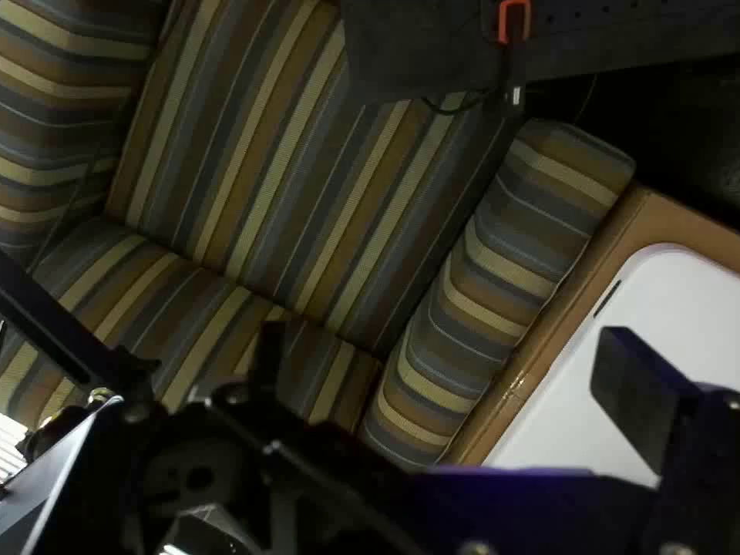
please estimate depth for point [694, 173]
Tell me briefly.
It's about 77.4 centimeters away.
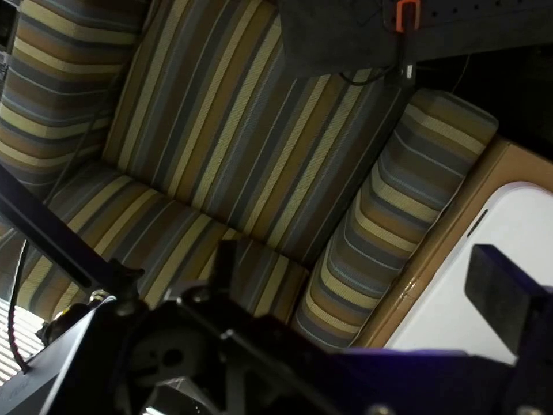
please estimate depth for point [237, 25]
Tell me briefly.
It's about 92.5 centimeters away.
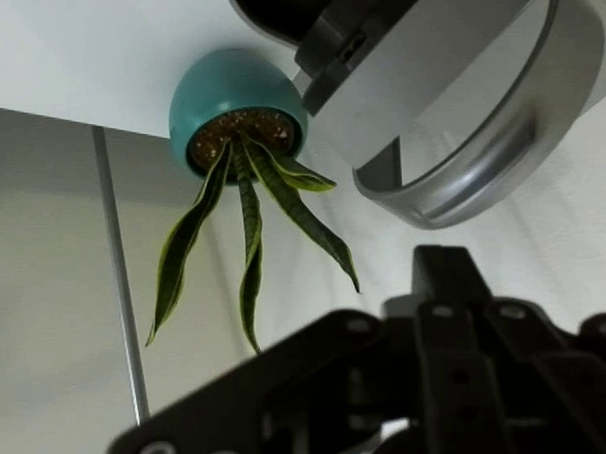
please estimate depth for point [70, 384]
Tell me briefly.
It's about 103.4 centimeters away.
